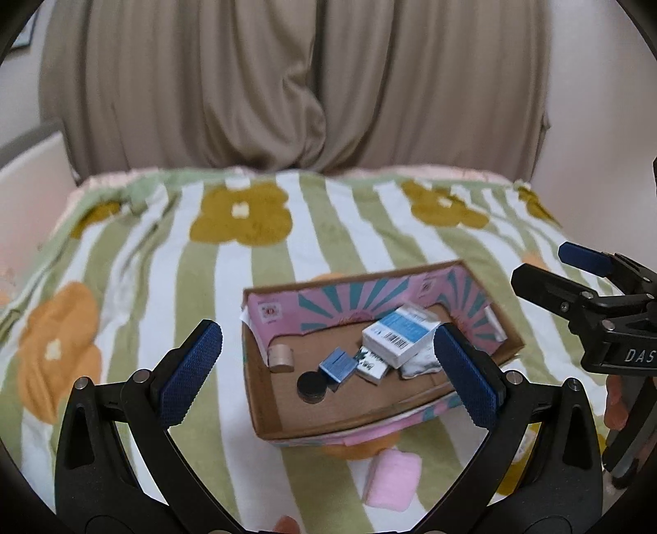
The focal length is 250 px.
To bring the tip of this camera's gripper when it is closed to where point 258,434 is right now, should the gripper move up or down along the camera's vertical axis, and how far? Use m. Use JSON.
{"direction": "down", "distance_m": 0.124}

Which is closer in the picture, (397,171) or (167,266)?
(167,266)

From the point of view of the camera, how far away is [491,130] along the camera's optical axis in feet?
2.734

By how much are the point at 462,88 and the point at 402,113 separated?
0.973ft

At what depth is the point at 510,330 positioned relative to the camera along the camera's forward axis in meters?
0.266

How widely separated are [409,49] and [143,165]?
0.942 m

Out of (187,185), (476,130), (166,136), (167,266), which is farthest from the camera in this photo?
(476,130)

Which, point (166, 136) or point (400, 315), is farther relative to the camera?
point (166, 136)

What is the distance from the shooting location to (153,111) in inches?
19.82

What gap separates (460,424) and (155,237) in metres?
0.694

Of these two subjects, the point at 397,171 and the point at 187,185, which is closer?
the point at 187,185

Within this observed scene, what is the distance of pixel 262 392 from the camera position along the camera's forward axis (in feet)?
0.791

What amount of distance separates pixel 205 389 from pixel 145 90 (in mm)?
756

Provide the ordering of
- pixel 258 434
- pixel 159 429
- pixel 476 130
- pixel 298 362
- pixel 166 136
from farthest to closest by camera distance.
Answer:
pixel 476 130 > pixel 166 136 > pixel 298 362 > pixel 258 434 > pixel 159 429

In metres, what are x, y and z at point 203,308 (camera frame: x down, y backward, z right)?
(0.091, -0.386, -0.212)

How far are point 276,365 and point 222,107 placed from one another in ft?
2.081

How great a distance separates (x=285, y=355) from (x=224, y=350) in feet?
0.342

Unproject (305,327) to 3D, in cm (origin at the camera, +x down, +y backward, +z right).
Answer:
(10.5, -35.8, -3.4)

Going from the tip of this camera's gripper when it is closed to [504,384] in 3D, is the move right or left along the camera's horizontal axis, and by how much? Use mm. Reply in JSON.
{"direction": "right", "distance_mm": 60}

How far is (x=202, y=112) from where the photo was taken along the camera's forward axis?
1.839ft

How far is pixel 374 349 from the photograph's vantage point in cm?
31.9

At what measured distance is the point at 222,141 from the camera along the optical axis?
0.618m

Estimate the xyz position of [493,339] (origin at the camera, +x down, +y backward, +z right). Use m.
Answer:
(0.122, -0.294, 0.237)

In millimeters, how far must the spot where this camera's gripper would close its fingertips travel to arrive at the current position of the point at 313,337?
254

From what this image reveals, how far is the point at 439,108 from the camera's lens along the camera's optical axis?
77.4cm

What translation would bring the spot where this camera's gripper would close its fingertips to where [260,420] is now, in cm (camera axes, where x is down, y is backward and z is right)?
(12.0, -6.3, -6.3)

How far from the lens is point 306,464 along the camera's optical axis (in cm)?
22.9
